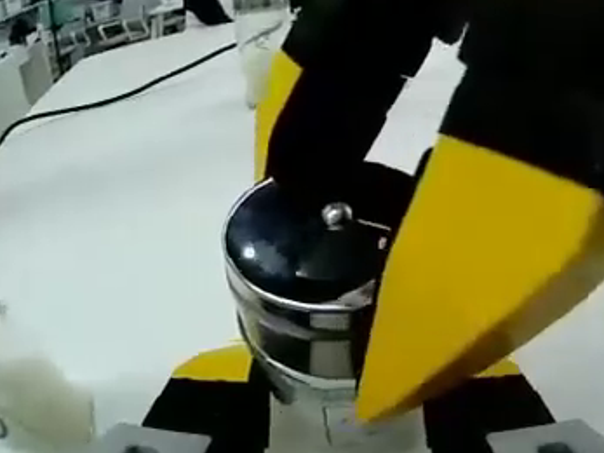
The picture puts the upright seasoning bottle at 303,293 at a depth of 5.4cm.
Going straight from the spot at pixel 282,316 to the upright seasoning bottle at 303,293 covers 0.5cm.
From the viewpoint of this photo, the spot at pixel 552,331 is 12.9cm away.
